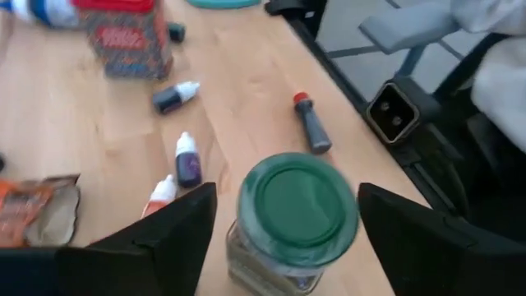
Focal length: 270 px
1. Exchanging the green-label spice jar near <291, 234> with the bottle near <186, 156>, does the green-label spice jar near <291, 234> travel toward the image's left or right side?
Left
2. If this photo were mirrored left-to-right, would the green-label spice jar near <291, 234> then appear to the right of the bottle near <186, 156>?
No
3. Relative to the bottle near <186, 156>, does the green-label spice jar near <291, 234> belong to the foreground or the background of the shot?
The foreground
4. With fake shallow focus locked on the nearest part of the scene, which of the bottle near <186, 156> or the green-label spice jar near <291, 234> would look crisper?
The green-label spice jar
